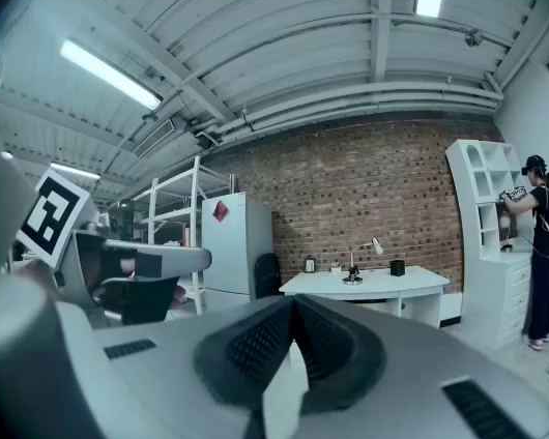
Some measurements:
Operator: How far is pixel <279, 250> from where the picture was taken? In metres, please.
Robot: 1.77
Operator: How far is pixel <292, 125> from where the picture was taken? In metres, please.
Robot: 1.88
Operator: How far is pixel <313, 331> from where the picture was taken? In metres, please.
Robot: 0.08
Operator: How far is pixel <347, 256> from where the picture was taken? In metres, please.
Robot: 1.46
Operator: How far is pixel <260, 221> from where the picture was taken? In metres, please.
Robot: 1.52
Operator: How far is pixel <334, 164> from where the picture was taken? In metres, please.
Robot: 1.62
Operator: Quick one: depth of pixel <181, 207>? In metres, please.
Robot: 2.56
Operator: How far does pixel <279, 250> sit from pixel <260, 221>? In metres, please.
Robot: 0.46
